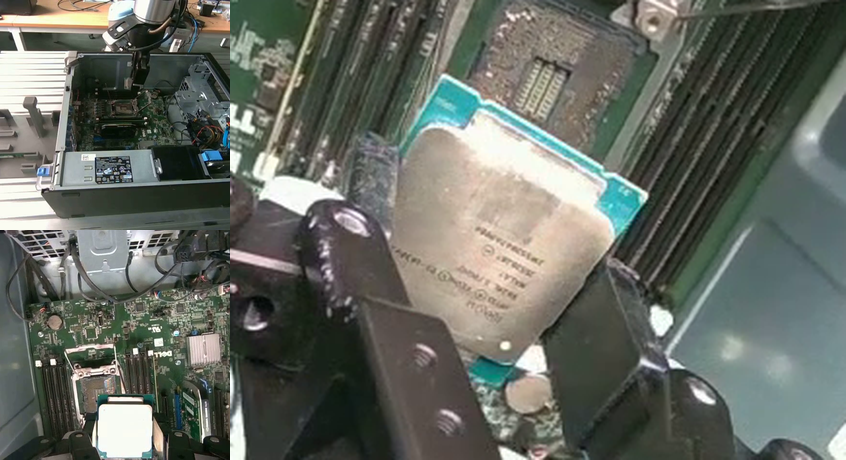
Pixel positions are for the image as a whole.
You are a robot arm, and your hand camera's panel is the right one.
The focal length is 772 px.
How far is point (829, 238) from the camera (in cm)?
24.3
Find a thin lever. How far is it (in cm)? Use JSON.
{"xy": [766, 5], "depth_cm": 25.6}
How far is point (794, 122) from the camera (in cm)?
27.8
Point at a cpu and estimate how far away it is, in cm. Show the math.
Position in the image: (507, 253)
Edges: (398, 176), (581, 286)
Apparent size = sqrt((581 - 398)**2 + (286 - 176)**2) = 214 px
Real size ~ 4.1 cm
Depth = focal length * real size / apparent size = 772 * 4.1 / 214 = 14.8 cm
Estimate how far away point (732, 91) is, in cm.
27.1
